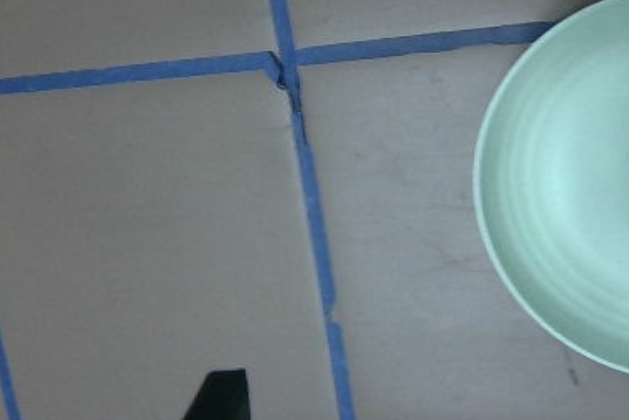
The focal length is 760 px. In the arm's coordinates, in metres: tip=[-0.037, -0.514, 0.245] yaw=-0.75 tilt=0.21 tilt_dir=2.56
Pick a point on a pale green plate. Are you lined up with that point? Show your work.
Pale green plate: pixel (595, 259)
Spot straight below the gripper: (543, 154)
Error right in the picture: about 0.028 m
Error up in the picture: about -0.058 m
Picture right, in the arm's axes = (cos(yaw), sin(yaw)) = (cos(-0.75), sin(-0.75)) = (0.732, -0.682)
Picture up, in the arm's axes = (-sin(yaw), cos(yaw)) = (0.682, 0.732)
Move = error right * picture right + error up * picture up = 0.028 * (0.732, -0.682) + (-0.058) * (0.682, 0.732) = (-0.019, -0.062) m
Goal = tip + move = (-0.037, -0.514) + (-0.019, -0.062) = (-0.056, -0.576) m
Distance to move = sqrt((-0.019)^2 + (-0.062)^2) = 0.065 m
Lined up (within 0.02 m)? 0.065 >= 0.02, so no
